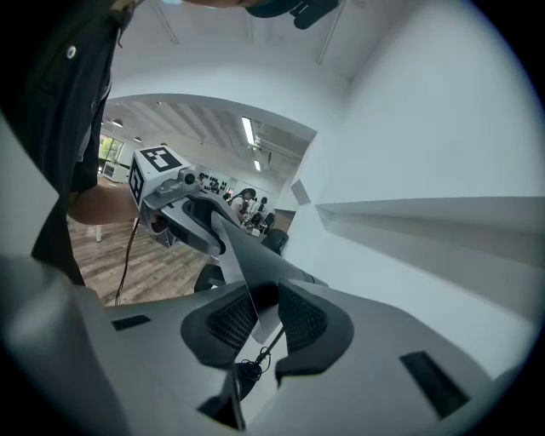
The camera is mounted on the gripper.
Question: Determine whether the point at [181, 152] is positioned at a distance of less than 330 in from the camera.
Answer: Yes.

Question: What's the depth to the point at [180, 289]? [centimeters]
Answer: 123.8 cm.

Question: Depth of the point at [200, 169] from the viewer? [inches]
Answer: 208.3 in.

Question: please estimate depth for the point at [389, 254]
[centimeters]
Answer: 37.8 cm.

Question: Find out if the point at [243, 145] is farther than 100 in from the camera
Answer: Yes.

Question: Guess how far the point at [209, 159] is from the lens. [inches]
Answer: 205.1 in.

